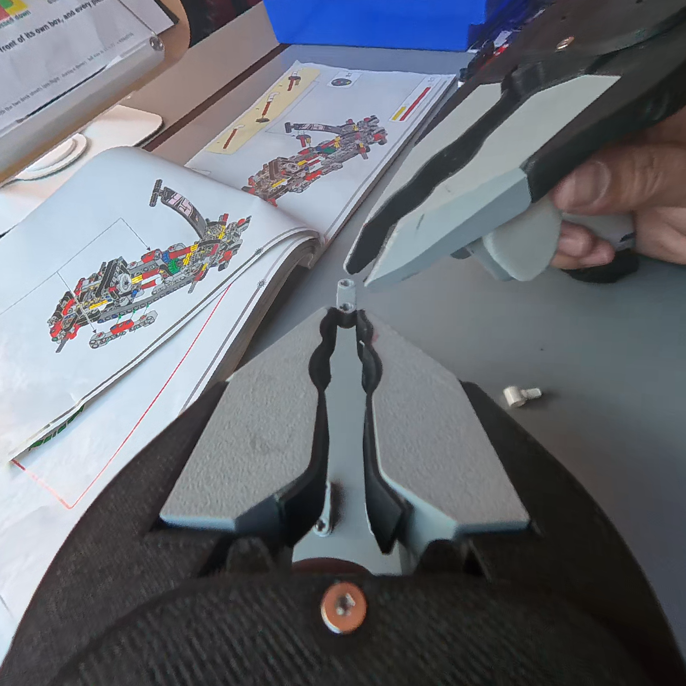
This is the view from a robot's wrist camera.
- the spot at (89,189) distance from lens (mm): 301
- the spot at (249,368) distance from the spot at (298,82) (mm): 431
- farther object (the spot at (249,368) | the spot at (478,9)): spot at (478,9)
